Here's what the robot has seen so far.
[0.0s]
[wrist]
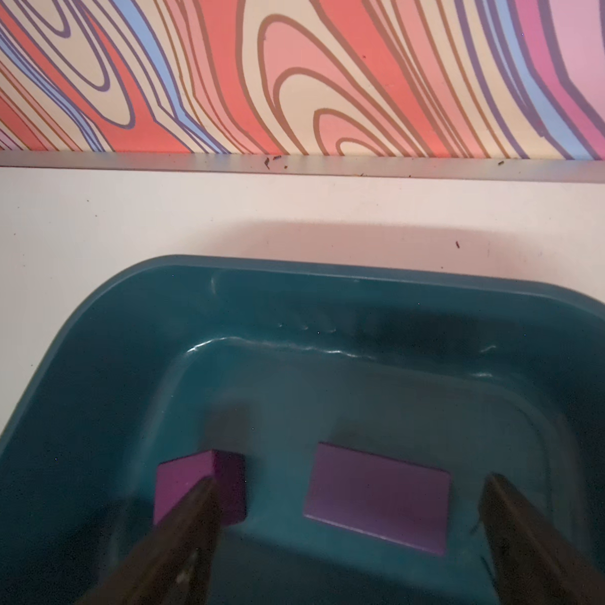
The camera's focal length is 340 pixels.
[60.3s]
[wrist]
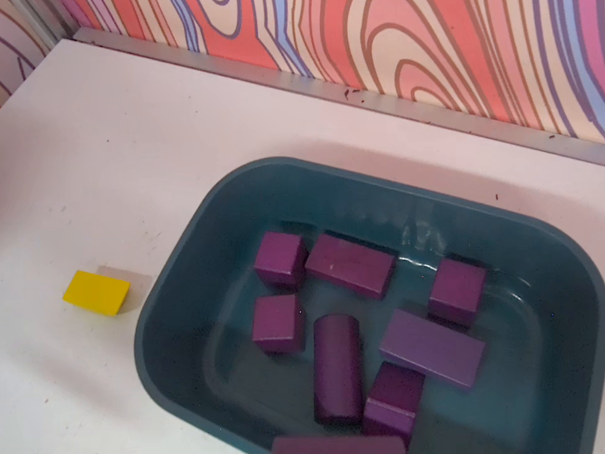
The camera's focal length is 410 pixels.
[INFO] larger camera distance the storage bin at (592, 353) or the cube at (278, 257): the cube
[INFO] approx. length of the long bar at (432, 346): 60 mm
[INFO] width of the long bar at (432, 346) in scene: 31 mm
